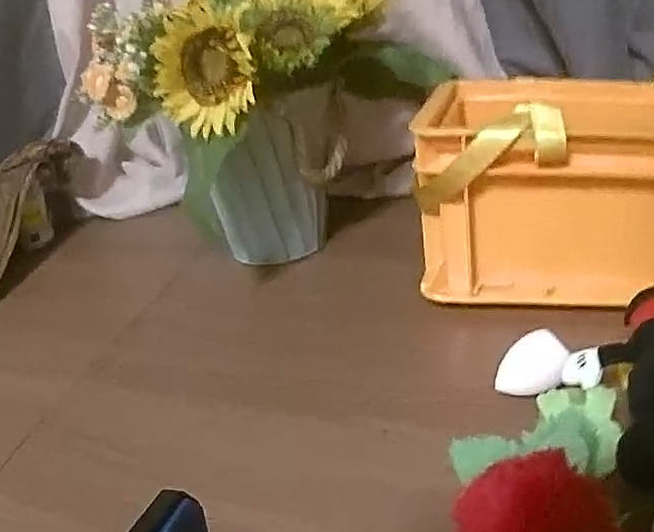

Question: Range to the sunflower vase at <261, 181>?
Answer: 21.2 inches

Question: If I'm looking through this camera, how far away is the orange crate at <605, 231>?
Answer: 16.1 inches

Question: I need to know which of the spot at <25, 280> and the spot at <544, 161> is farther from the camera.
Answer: the spot at <25, 280>

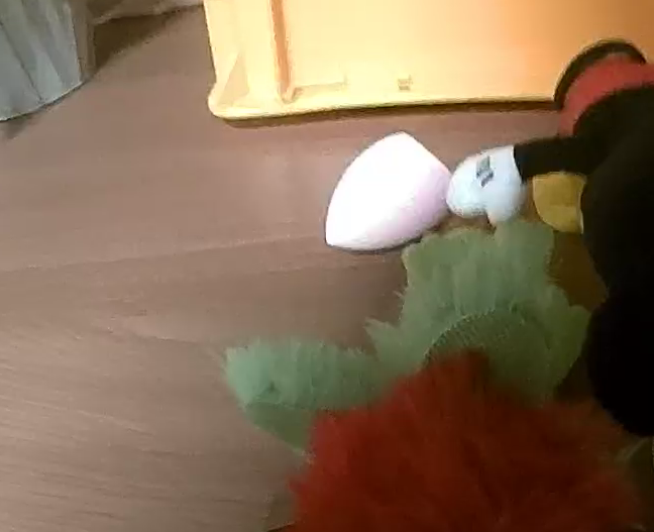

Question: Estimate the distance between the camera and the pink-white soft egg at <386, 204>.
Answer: 8.4 inches

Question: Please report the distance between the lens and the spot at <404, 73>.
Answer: 11.7 inches

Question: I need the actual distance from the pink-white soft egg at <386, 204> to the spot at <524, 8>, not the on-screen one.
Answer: 5.4 inches

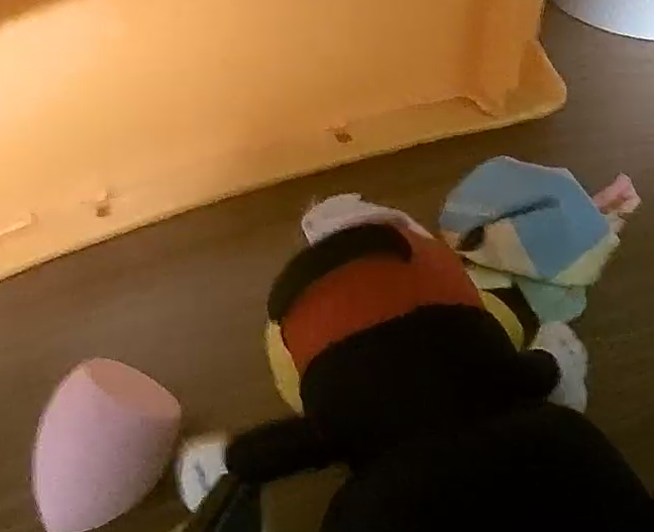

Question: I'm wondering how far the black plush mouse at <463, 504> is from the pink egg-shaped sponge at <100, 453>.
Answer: 4.1 inches

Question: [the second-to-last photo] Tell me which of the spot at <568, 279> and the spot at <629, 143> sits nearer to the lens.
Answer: the spot at <629, 143>

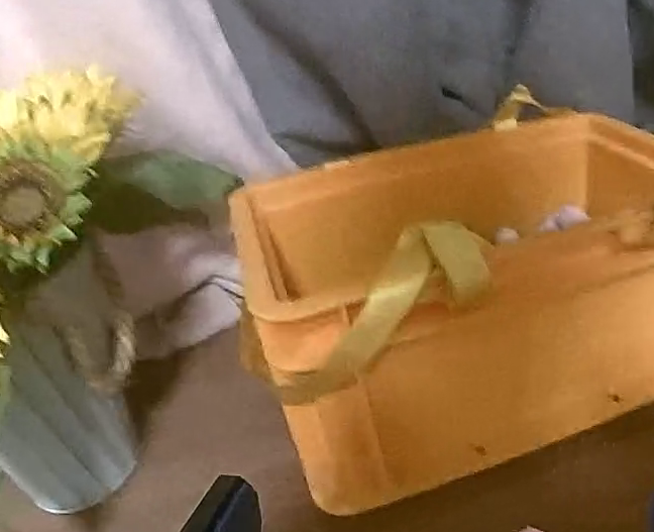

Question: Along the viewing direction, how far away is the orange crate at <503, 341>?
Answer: 12.2 inches

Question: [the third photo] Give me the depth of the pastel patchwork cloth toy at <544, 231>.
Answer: 6.7 inches

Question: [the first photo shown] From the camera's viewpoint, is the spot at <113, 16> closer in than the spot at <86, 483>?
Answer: nope

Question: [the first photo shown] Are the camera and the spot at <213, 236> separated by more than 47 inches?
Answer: nope

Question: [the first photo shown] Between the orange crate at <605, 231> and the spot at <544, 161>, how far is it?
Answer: 3.0 inches

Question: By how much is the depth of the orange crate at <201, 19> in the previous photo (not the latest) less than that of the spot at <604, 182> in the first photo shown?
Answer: 8.2 inches

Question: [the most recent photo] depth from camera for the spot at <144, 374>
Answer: 20.2 inches

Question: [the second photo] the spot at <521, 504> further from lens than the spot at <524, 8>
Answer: nope

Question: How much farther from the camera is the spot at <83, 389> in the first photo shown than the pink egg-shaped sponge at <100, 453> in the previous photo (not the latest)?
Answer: 12.0 inches

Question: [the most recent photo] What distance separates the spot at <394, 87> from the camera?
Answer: 18.4 inches

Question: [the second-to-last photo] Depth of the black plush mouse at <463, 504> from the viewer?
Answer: 3.5 inches

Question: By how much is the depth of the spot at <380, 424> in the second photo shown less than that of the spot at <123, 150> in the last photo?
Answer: 14.2 inches

